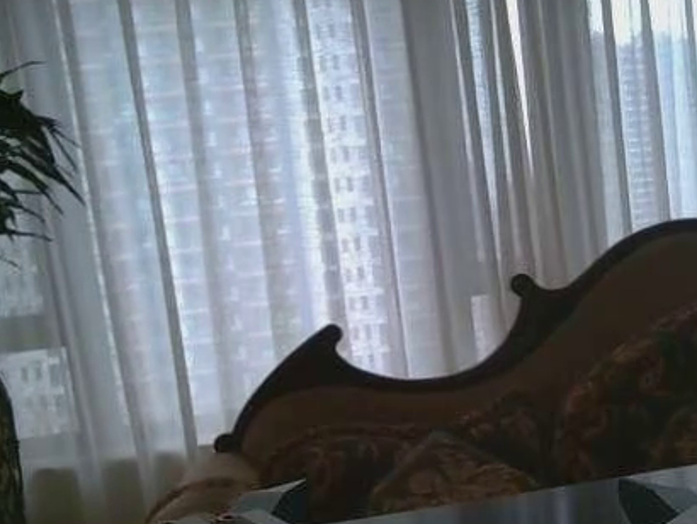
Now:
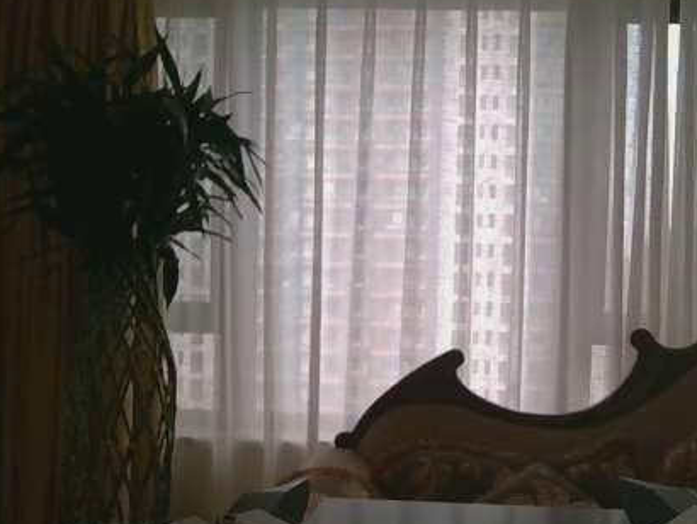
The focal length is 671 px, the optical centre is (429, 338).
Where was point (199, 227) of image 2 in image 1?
[4, 229]
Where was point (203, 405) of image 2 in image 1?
[58, 429]
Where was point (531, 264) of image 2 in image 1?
[397, 223]
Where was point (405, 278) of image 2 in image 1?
[267, 255]
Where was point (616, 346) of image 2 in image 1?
[495, 294]
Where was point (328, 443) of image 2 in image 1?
[209, 447]
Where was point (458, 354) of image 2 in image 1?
[334, 329]
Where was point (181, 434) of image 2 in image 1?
[35, 467]
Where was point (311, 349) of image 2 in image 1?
[174, 347]
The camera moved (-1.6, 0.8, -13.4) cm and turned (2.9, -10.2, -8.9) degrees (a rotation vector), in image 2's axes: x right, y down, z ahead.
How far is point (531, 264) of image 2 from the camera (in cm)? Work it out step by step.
Same point in image 1: (397, 223)
Lens distortion: small
Corrected for the turn = (397, 223) rotated by (-2.9, 10.2, 8.9) degrees = (532, 262)
Parallax in y = 262 - 264 = -2 px, too small to triangulate
Estimated depth ≈ 251.3 cm
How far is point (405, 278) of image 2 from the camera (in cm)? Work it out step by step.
Same point in image 1: (267, 255)
Lens distortion: small
Corrected for the turn = (267, 255) rotated by (-2.9, 10.2, 8.9) degrees = (401, 277)
Parallax in x = 401 - 405 = -4 px, too small to triangulate
Estimated depth ≈ 252.6 cm
